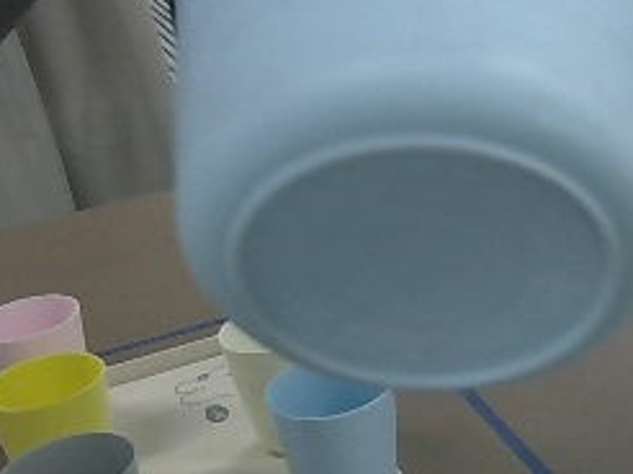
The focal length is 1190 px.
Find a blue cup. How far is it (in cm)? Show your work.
Pixel: (335, 423)
Edges: (286, 456), (394, 420)
Span in the image = √((394 − 286)² + (456 − 420)²) = 114 px
Physical span ≈ 6.6 cm
Depth = focal length × physical span / span in the image = 1190 × 6.6 / 114 = 68.9 cm
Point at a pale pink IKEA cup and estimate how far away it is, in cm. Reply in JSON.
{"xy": [34, 325], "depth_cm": 88.1}
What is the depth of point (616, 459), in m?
0.741
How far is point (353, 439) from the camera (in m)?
0.682
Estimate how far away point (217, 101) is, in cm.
16.5
